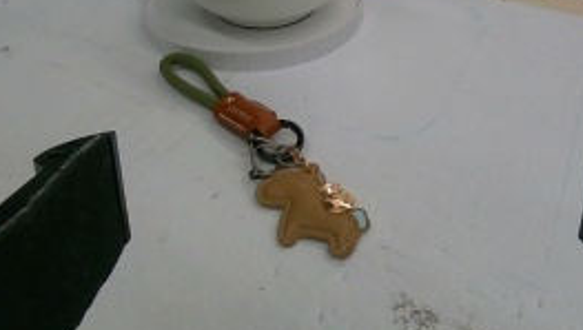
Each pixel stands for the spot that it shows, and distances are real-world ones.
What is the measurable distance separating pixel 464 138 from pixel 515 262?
0.078 meters

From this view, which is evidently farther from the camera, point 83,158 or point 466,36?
point 466,36

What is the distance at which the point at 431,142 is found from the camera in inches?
10.23

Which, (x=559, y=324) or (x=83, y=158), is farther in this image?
(x=559, y=324)

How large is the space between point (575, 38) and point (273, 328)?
0.292 metres

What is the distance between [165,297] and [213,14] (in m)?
0.215

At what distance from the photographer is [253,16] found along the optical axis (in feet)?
0.994

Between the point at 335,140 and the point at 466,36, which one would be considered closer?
the point at 335,140

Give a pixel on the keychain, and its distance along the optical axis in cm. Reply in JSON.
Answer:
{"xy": [302, 187], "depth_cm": 23.3}

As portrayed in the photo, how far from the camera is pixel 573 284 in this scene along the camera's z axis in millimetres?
197

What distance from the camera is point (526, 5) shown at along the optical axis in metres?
0.368

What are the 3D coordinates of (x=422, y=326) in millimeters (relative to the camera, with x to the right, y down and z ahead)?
(50, 62, 188)

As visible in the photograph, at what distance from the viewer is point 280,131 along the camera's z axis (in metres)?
0.271

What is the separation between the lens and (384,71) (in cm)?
30.9

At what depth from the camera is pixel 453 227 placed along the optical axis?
0.220 m

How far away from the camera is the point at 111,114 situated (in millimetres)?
288

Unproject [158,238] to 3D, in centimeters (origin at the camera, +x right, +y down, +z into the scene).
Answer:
(-6.0, 3.3, 22.2)

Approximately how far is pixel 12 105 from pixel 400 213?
24.2 centimetres
